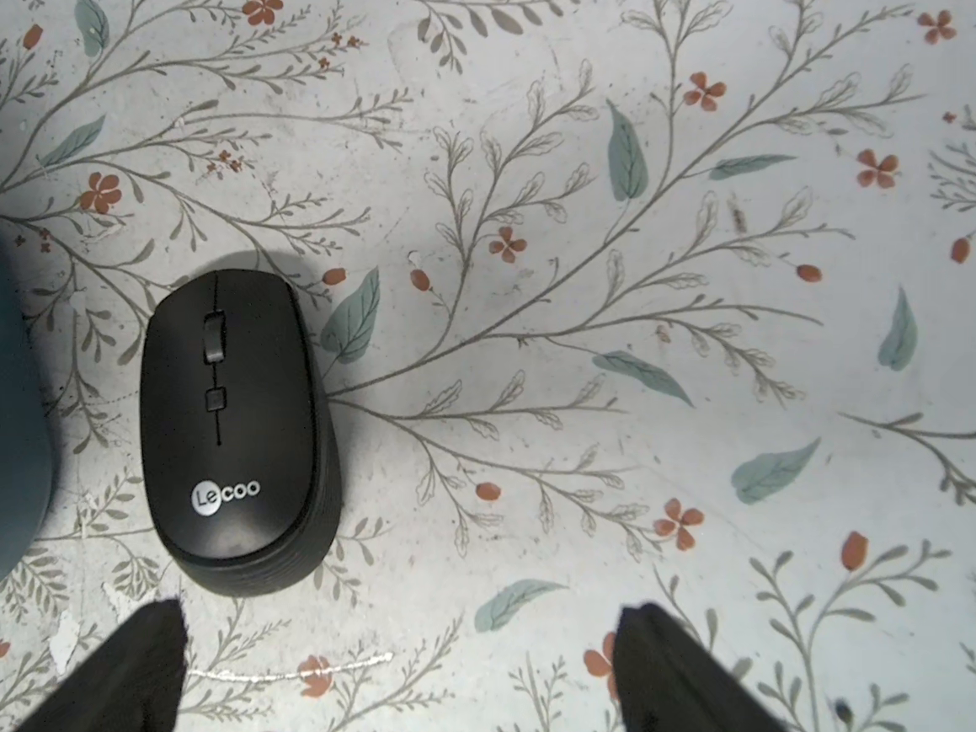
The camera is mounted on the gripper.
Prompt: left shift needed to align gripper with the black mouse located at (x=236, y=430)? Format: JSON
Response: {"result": true}

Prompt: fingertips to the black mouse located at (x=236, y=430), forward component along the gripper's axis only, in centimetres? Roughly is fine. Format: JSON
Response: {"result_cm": 8}

